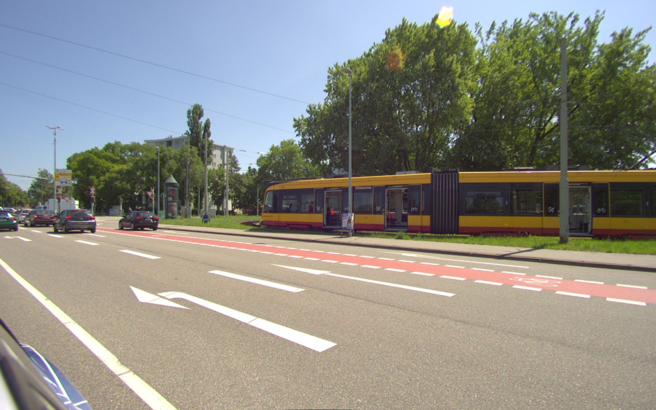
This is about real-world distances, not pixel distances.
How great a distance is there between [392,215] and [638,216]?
1142 centimetres

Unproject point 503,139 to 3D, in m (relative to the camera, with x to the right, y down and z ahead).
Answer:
(15.82, -5.46, 29.93)

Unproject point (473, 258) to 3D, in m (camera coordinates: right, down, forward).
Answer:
(4.97, 1.76, 11.29)

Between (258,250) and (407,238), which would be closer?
(258,250)

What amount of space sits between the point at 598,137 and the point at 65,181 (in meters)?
58.9

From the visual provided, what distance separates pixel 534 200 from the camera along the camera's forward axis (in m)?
18.3

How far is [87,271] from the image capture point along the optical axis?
819cm

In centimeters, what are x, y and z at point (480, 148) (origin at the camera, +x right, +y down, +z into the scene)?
(1283, -437, 2771)

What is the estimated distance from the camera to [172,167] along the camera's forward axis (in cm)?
7692

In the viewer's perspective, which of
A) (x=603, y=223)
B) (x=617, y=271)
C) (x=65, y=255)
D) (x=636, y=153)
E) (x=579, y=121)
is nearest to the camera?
(x=617, y=271)

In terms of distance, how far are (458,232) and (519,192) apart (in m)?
4.75

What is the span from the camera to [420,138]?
32.5 meters

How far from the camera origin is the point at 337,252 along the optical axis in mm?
12252

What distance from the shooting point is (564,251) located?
11.6 meters

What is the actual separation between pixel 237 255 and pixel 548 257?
9724 millimetres

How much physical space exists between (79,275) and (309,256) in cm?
593

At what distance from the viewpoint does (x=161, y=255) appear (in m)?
10.7

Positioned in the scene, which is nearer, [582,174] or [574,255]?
[574,255]

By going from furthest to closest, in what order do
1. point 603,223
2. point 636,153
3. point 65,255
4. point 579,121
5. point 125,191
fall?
point 125,191
point 636,153
point 579,121
point 603,223
point 65,255

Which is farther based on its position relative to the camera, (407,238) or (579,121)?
(579,121)

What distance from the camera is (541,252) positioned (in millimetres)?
11663

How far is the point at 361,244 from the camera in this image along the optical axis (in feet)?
48.6

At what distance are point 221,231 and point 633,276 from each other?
2232cm
